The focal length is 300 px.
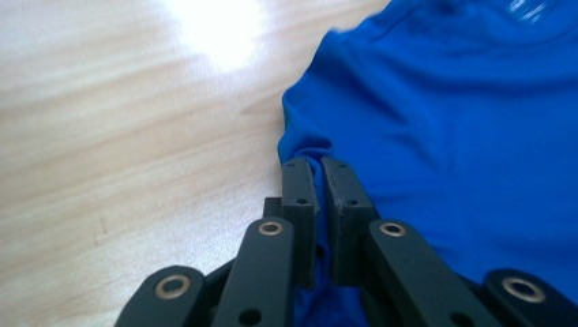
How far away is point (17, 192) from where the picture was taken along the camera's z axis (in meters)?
0.118

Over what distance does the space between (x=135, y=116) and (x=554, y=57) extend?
0.228m

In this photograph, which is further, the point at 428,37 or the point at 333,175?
the point at 428,37

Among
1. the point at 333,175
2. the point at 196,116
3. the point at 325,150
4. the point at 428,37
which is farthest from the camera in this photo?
the point at 428,37

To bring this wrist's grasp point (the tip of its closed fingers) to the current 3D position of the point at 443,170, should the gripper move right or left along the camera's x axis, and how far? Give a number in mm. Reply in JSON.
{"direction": "right", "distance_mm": 47}

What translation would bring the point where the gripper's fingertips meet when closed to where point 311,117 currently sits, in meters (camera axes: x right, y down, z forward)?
(0.000, -0.026, 0.009)

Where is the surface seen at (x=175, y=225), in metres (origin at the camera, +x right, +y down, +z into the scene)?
(-0.044, 0.024, 0.115)

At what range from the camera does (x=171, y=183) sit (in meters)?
0.124

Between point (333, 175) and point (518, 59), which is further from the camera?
point (518, 59)

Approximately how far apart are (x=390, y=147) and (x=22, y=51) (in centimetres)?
19.1

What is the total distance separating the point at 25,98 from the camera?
0.140 m

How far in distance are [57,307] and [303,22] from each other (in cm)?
17.7

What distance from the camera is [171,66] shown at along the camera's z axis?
0.508ft

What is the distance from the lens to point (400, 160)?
111 mm

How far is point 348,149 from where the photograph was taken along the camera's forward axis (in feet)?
0.381

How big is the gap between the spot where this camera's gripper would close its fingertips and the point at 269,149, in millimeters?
31

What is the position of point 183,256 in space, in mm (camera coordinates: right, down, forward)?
(-39, 35, 110)

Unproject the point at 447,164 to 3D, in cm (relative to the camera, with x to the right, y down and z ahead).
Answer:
(5.9, 0.0, 11.0)

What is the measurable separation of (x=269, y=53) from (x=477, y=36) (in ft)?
0.401

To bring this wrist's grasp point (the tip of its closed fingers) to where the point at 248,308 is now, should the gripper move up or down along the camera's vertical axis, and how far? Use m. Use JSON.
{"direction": "down", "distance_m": 0.016}

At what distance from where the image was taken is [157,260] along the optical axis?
0.108 m

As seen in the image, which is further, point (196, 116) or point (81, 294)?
point (196, 116)

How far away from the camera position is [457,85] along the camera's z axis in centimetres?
14.6

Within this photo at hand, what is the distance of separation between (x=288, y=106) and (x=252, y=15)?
0.085 m

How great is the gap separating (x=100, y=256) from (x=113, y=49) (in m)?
0.111

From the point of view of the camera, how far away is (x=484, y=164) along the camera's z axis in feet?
0.370

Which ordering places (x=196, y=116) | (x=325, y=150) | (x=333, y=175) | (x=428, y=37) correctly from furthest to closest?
(x=428, y=37) > (x=196, y=116) > (x=325, y=150) > (x=333, y=175)
